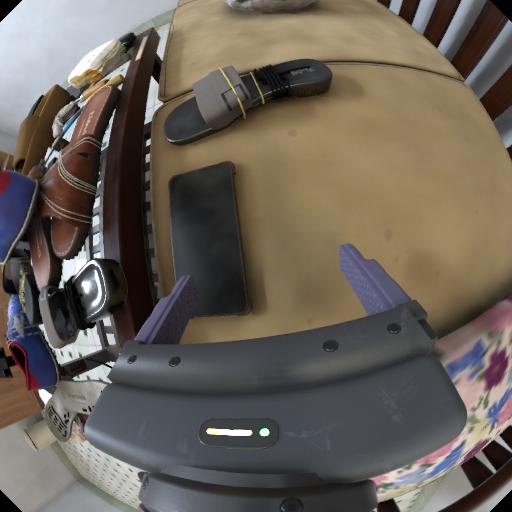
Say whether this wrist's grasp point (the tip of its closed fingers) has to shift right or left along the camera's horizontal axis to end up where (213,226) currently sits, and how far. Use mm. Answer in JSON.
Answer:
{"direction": "left", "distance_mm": 49}

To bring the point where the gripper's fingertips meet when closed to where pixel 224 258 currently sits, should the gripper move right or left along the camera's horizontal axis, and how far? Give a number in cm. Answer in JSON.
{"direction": "left", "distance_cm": 3.7}

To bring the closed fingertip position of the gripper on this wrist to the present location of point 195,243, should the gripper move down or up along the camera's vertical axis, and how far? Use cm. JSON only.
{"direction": "up", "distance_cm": 2.4}

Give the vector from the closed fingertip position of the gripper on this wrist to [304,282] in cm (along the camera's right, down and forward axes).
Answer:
(3.9, 1.3, 4.2)

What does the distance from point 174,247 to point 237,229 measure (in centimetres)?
7.0

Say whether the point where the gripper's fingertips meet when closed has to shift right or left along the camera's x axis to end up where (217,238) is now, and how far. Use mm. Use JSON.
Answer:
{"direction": "left", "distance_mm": 44}

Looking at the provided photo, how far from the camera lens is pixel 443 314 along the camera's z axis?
16.5cm

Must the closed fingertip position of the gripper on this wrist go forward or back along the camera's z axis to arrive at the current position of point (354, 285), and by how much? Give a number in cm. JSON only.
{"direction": "back", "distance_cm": 3.4}

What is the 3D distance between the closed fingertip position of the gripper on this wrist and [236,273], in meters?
0.050

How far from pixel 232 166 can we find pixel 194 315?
158 millimetres

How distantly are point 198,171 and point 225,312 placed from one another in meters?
0.150

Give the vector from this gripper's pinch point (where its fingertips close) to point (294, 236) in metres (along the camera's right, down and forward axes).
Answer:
(0.030, -0.031, 0.047)

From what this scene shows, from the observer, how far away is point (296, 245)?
7.79 inches

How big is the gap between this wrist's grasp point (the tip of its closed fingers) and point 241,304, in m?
0.056

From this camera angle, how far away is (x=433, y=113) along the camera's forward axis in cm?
17.2

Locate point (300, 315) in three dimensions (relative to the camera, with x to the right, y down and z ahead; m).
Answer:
(0.043, 0.057, 0.193)

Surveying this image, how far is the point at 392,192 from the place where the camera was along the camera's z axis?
183 mm

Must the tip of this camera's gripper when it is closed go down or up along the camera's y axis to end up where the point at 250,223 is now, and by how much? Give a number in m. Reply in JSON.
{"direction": "up", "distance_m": 0.044}

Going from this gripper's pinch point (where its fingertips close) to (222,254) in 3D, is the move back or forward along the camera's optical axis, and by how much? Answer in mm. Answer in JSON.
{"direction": "forward", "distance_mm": 46}

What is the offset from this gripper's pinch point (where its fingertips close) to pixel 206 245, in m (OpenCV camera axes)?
(-0.056, -0.022, 0.049)
